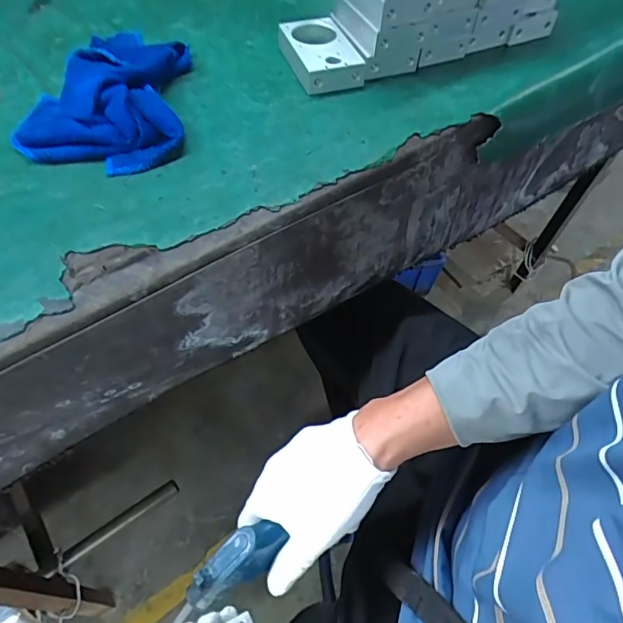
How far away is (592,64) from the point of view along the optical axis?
20.49 inches

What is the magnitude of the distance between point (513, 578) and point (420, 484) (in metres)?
0.181

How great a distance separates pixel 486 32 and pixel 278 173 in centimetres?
29.4

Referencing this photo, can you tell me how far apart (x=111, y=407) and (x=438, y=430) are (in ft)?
0.955

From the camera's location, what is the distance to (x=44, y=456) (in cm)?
40.6

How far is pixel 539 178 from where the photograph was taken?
24.97 inches

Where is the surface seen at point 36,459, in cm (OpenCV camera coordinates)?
(-23.8, 12.8, 40.2)

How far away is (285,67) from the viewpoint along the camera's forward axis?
0.470 m

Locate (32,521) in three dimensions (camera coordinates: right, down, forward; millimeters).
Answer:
(-439, 331, 733)

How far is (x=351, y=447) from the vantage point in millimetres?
359

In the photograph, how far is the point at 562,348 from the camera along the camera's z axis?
0.318m

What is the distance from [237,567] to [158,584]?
25.18 inches

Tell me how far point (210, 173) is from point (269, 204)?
0.059 m

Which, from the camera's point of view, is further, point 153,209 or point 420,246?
point 420,246

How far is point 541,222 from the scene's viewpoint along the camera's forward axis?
1308 mm

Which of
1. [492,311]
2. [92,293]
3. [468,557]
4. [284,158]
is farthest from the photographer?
[492,311]

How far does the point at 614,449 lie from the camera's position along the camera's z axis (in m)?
0.263

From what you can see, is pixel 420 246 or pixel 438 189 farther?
pixel 420 246

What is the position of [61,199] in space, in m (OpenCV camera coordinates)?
(-0.195, -0.088, 0.363)

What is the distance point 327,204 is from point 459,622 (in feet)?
1.094

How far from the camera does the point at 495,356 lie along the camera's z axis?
0.336m

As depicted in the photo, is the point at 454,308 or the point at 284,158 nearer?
the point at 284,158

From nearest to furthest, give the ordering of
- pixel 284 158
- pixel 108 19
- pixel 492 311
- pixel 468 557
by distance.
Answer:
pixel 468 557 < pixel 284 158 < pixel 108 19 < pixel 492 311
